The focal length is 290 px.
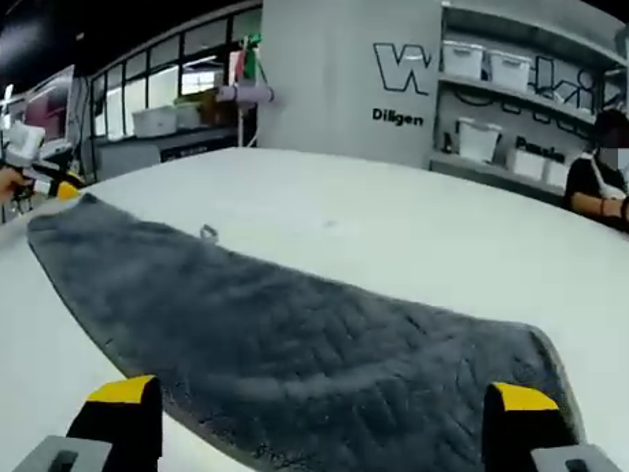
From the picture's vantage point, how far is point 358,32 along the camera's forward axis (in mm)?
2153

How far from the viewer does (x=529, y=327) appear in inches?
7.30

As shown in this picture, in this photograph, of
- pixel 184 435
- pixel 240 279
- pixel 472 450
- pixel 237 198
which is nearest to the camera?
pixel 472 450

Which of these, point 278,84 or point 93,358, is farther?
point 278,84

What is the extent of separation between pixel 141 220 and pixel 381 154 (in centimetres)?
243.0

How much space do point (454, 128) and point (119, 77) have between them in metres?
6.210

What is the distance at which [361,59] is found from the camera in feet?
7.423

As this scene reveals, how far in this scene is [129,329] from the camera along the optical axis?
0.174m

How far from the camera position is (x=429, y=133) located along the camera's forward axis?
2260mm

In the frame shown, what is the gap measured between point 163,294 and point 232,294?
0.201 ft

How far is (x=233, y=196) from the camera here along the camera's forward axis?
504 millimetres

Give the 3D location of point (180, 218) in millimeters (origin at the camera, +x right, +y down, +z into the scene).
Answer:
(-200, -28, 401)

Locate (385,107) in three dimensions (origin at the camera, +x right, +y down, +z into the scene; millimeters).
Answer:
(630, -1154, 2365)

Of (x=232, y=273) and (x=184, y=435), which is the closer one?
(x=184, y=435)

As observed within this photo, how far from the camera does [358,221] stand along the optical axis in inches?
16.15

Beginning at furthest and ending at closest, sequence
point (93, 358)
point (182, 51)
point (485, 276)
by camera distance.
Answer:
point (182, 51)
point (485, 276)
point (93, 358)

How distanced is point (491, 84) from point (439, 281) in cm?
178.8

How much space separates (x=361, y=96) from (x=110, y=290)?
2.628 metres

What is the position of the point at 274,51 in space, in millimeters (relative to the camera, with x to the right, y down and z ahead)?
(-390, -1815, 2413)

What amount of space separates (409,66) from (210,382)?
2.685m

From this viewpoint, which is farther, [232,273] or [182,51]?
[182,51]

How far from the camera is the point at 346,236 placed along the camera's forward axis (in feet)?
1.179

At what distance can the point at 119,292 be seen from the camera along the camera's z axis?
0.211m
